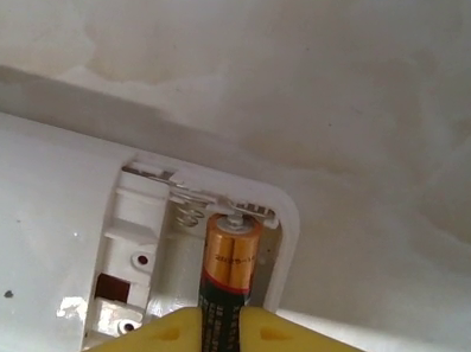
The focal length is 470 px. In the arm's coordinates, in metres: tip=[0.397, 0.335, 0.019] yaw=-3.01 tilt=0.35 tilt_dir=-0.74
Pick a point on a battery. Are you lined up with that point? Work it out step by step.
Battery: pixel (231, 244)
Going straight down, the gripper lands at: (231, 306)
Offset right in the picture ≈ 0.003 m
Offset up in the picture ≈ 0.021 m
Picture right, in the arm's axes = (cos(yaw), sin(yaw)) = (cos(-3.01), sin(-3.01)) = (-0.991, -0.131)
Picture up, in the arm's axes = (-sin(yaw), cos(yaw)) = (0.131, -0.991)
Move = offset right × picture right + offset up × picture up = 0.003 × (-0.991, -0.131) + 0.021 × (0.131, -0.991) = (0.000, -0.021) m
Goal = tip + move = (0.397, 0.335) + (0.000, -0.021) = (0.397, 0.314) m
Length of the move = √(0.000² + (-0.021)²) = 0.021 m
Lined up (within 0.02 m)? 0.021 ≥ 0.02, so no
